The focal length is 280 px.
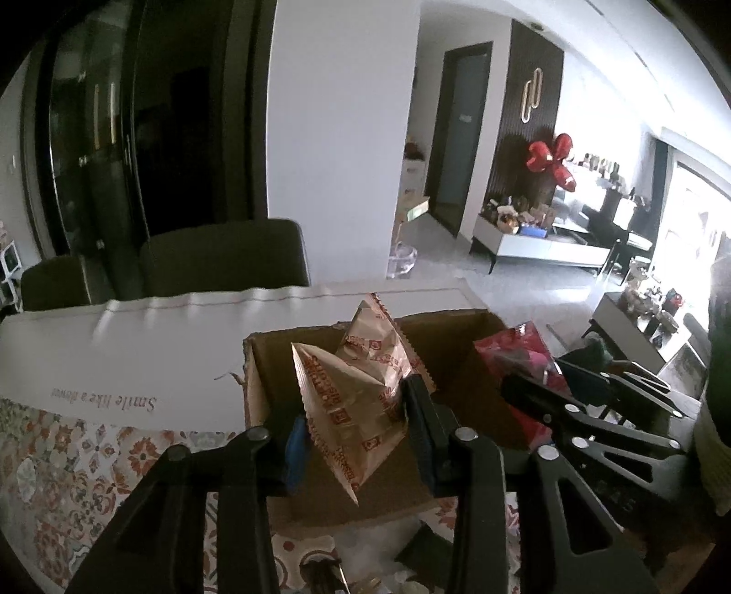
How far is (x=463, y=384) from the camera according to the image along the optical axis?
0.314 meters

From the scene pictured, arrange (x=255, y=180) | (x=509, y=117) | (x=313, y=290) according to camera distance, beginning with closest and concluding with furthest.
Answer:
(x=313, y=290) → (x=255, y=180) → (x=509, y=117)

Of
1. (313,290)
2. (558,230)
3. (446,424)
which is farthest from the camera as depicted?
(558,230)

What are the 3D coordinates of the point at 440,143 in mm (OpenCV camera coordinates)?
(921, -1969, 2801)

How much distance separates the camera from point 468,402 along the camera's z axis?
30.4 centimetres

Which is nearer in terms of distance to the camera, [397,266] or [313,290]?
[313,290]

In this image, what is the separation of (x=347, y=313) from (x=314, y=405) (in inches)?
15.40

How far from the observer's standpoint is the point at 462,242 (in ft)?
8.435

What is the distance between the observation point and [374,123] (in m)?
1.001

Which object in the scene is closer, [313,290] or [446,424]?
[446,424]

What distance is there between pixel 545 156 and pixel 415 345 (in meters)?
2.530

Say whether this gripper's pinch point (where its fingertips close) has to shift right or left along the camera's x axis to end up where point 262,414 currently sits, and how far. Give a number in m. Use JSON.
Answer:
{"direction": "left", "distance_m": 0.078}

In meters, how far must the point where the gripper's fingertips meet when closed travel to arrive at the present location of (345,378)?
0.033

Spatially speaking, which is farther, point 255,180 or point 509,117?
point 509,117

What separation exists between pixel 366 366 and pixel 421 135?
375.6cm

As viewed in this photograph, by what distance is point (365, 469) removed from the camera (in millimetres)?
100

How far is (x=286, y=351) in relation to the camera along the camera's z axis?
0.741 feet

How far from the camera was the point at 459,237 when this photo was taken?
2.651 m

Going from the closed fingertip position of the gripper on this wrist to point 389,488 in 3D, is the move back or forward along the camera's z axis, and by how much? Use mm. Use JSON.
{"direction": "forward", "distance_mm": 122}

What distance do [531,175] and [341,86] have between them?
1997mm

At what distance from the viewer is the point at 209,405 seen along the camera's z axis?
31.4 cm

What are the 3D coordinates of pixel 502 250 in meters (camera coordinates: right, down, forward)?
(1.124, -0.481, 2.019)

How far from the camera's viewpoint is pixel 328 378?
0.325 ft

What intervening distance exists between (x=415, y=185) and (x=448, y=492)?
11.714 feet

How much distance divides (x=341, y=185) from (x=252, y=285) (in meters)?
0.812

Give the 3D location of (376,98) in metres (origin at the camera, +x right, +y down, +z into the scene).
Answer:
(0.061, -0.884, 0.928)

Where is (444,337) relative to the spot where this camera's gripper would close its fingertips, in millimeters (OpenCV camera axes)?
(82, -8, 141)
